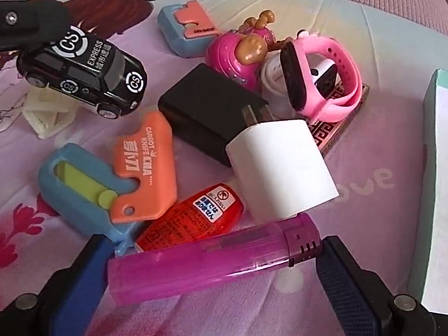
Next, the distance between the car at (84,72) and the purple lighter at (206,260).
10 centimetres
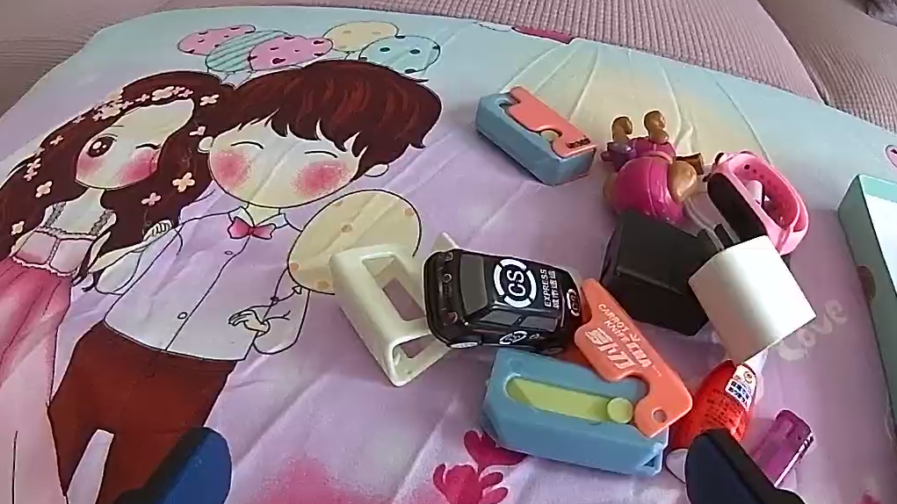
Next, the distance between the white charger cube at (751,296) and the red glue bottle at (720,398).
4 centimetres
